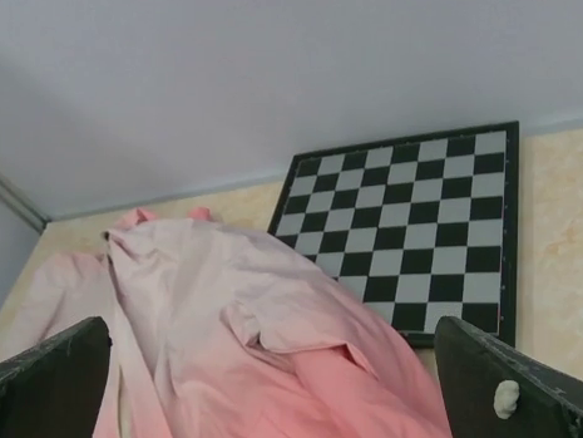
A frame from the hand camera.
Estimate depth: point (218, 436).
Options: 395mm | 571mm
571mm
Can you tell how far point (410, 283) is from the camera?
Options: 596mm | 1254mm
596mm
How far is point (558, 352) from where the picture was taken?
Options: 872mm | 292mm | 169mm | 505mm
505mm
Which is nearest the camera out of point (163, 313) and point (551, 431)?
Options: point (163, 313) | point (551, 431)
point (551, 431)
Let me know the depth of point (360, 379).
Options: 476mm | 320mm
476mm
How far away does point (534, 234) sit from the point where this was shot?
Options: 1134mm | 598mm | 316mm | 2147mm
598mm
